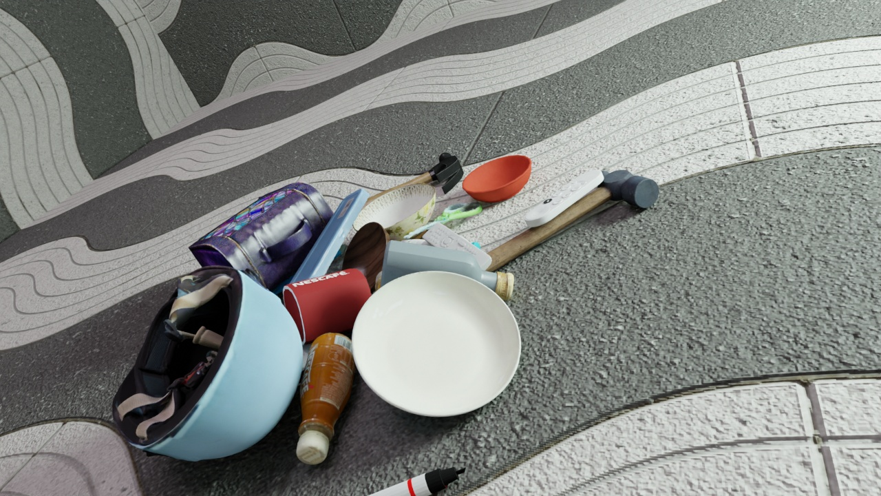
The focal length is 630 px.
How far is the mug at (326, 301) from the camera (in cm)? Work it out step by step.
Endpoints: (288, 311), (369, 287)
Physical size ≈ 11.5 cm
Size in pixels = √((369 − 288)² + (311 − 287)²) = 84 px
Depth = focal length × physical size ÷ size in pixels = 630 × 11.5 ÷ 84 = 86.2 cm
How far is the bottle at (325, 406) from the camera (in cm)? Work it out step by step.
Endpoints: (339, 333), (308, 464)
Physical size ≈ 15.4 cm
Size in pixels = √((339 − 308)² + (464 − 333)²) = 135 px
Depth = focal length × physical size ÷ size in pixels = 630 × 15.4 ÷ 135 = 71.9 cm
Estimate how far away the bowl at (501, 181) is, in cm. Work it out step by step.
Endpoints: (462, 188), (531, 161)
Physical size ≈ 12.4 cm
Size in pixels = √((531 − 462)² + (188 − 161)²) = 74 px
Depth = focal length × physical size ÷ size in pixels = 630 × 12.4 ÷ 74 = 105.6 cm
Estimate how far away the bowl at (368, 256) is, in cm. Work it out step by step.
Endpoints: (376, 222), (372, 291)
Physical size ≈ 10.4 cm
Size in pixels = √((376 − 372)² + (291 − 222)²) = 69 px
Depth = focal length × physical size ÷ size in pixels = 630 × 10.4 ÷ 69 = 95.0 cm
